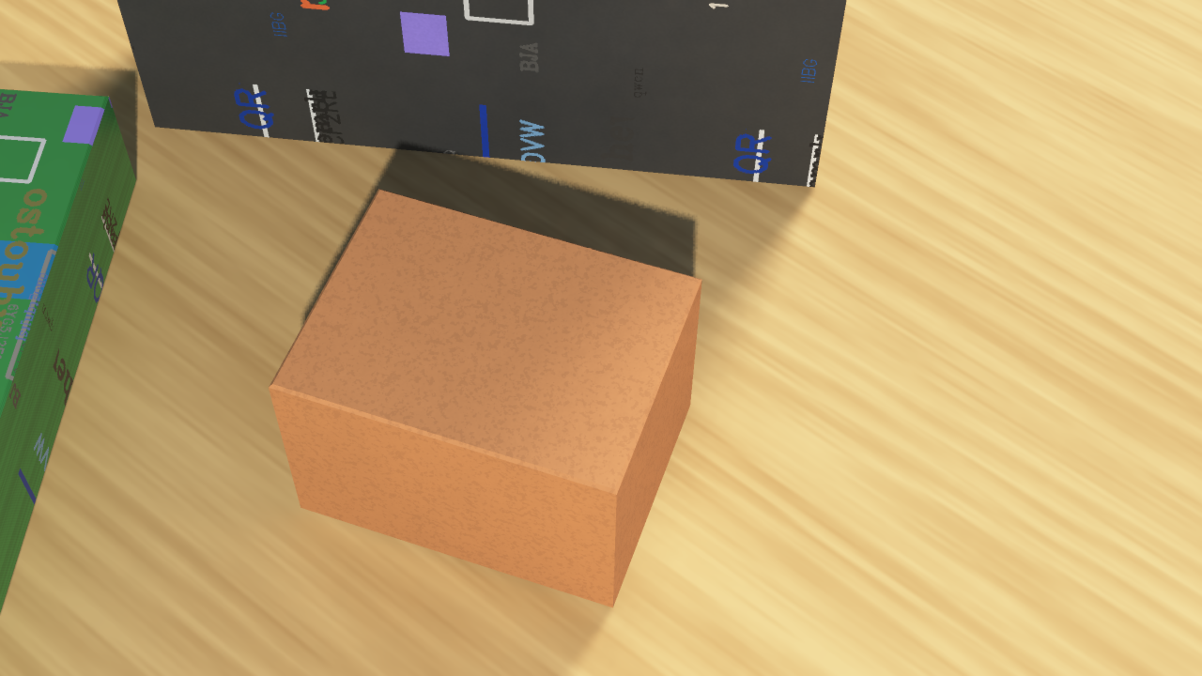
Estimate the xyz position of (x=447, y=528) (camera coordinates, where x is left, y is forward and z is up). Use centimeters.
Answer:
(3.9, 43.4, -4.8)

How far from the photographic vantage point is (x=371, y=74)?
1.642ft

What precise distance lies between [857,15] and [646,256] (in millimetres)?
122

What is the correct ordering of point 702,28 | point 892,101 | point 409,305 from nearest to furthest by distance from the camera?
1. point 409,305
2. point 702,28
3. point 892,101

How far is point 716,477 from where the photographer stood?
46.1 centimetres

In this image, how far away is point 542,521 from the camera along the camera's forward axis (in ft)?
1.36

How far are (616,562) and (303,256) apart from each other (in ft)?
0.47

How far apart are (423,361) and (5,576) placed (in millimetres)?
124

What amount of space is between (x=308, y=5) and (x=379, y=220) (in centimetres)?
8.1

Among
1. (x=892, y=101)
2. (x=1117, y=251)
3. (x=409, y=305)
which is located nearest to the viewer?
(x=409, y=305)

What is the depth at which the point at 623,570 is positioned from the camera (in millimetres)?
436

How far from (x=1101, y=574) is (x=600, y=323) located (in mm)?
147

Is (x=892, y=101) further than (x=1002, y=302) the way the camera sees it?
Yes

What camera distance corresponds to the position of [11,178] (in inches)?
18.48

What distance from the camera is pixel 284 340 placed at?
0.49 m

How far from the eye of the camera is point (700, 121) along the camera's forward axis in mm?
501

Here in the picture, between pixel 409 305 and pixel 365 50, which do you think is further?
pixel 365 50

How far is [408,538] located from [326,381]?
0.193ft

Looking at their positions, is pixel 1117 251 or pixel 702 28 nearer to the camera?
pixel 702 28

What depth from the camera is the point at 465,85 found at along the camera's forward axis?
500 millimetres

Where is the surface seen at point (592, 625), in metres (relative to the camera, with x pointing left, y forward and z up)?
(0.002, 0.436, -0.073)

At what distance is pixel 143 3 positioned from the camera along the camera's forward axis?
0.49 metres

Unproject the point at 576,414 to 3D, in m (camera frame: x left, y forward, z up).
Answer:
(0.006, 0.403, -0.018)
